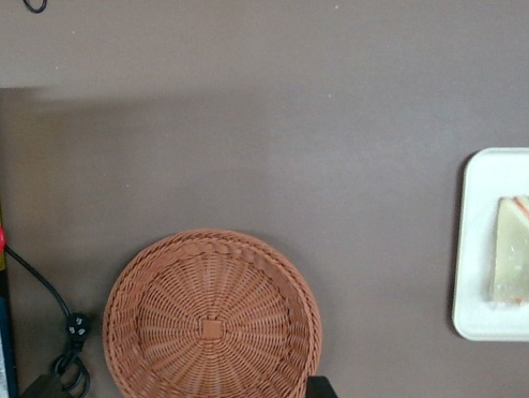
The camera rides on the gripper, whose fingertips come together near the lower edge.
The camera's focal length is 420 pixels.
**how much distance between gripper fingers and the basket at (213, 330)
A rough figure will do.**
17 inches

